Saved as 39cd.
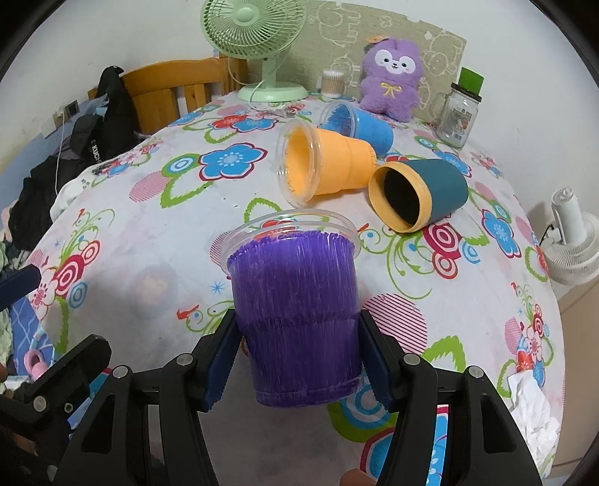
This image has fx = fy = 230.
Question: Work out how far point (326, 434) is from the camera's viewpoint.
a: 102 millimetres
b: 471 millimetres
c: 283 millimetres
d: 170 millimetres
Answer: a

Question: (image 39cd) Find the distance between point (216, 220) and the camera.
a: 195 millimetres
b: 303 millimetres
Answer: a

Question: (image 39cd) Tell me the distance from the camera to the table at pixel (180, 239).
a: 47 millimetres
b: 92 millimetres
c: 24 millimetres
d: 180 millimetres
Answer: d

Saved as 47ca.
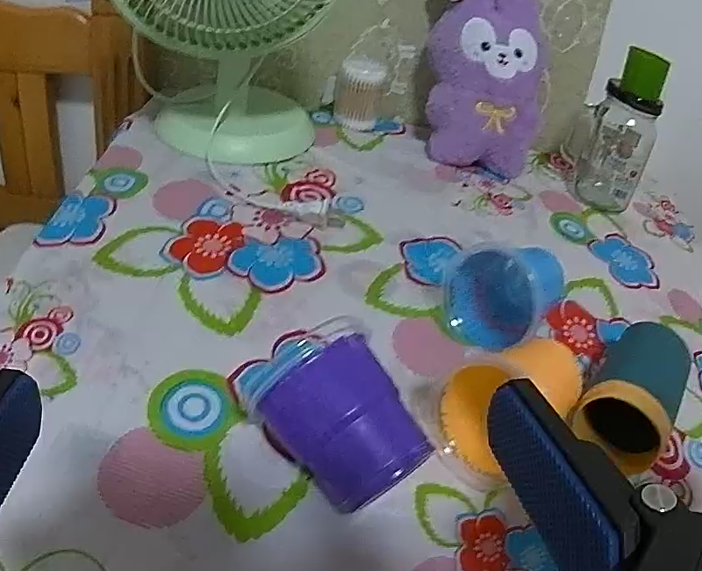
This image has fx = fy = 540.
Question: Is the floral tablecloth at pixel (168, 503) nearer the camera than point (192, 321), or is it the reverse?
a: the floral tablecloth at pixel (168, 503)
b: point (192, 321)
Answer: a

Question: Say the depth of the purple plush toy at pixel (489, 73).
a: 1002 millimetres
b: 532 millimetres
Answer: b

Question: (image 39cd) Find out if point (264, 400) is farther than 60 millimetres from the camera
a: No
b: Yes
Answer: b

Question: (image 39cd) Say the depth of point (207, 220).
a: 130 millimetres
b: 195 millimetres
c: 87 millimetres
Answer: b

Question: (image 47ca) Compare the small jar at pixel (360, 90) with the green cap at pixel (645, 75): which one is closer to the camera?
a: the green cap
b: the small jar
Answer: a

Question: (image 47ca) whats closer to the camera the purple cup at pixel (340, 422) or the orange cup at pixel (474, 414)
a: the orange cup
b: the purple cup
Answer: b

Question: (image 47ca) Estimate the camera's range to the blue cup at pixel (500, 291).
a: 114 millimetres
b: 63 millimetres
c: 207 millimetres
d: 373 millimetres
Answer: d

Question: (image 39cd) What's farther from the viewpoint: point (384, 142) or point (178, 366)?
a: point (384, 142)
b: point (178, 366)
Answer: a

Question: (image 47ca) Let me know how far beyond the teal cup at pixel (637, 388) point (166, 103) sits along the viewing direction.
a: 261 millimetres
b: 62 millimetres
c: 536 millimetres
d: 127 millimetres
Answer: a

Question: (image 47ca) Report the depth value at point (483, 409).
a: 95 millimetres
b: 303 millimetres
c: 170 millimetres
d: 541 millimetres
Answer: b

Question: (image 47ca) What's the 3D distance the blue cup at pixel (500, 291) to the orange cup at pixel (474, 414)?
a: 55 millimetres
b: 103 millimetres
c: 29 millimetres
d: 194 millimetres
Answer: b

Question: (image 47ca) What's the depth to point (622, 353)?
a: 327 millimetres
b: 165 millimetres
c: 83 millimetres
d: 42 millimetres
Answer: a

